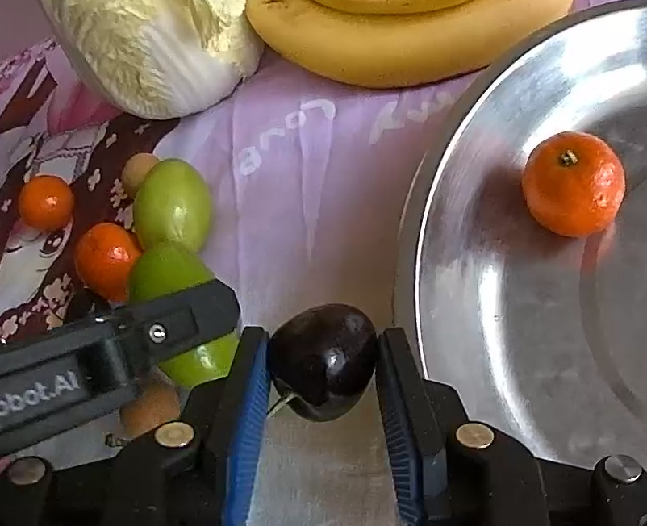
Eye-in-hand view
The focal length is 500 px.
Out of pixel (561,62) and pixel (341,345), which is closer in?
Pixel (341,345)
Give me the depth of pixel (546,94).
6.9 inches
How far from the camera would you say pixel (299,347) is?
4.4 inches
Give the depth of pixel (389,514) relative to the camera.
5.9 inches
